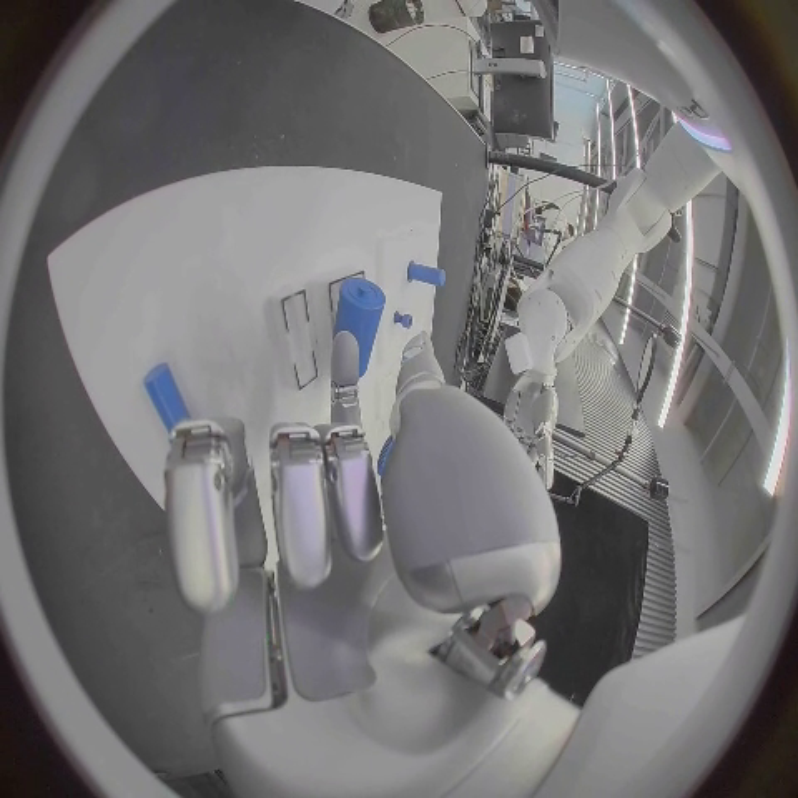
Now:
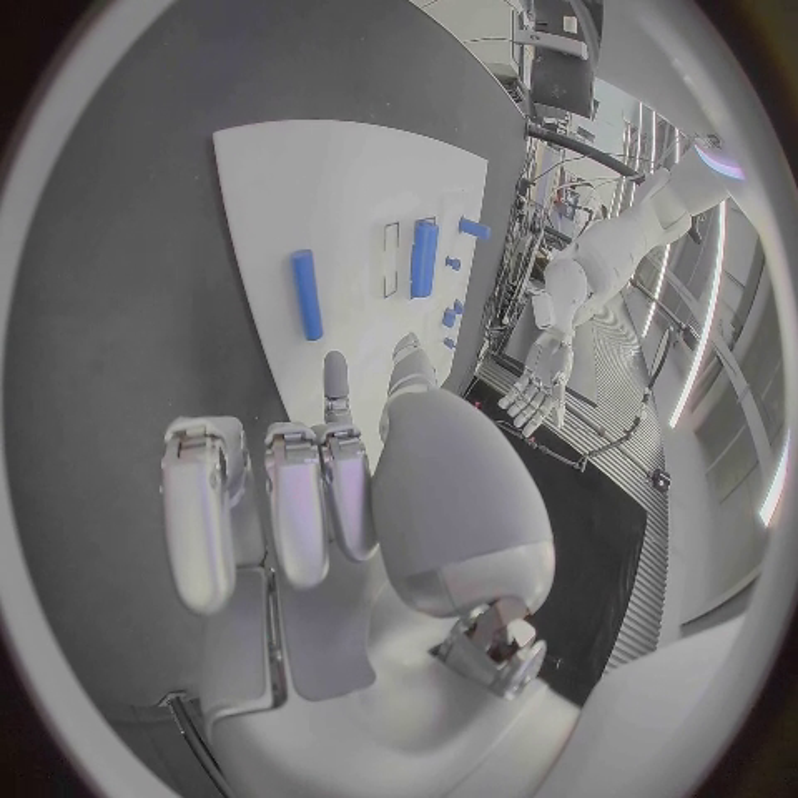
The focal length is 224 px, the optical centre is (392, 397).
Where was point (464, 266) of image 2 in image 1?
[419, 320]
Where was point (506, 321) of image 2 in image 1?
[482, 360]
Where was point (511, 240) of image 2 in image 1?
[479, 276]
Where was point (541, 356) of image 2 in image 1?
[521, 403]
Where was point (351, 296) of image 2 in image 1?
[249, 400]
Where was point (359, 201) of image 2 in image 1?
[240, 277]
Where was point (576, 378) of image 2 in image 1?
[562, 413]
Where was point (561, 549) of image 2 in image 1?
[562, 584]
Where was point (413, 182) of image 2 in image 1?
[327, 231]
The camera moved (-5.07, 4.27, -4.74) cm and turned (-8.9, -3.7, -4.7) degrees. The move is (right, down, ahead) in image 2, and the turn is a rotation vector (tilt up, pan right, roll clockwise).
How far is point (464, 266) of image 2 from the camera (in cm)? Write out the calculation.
Match in image 1: (419, 320)
Lens distortion: too large to triangulate
Depth by eye: about 35.5 cm
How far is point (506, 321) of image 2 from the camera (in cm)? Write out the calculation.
Match in image 1: (482, 360)
Lens distortion: too large to triangulate
Depth by eye: about 85.2 cm
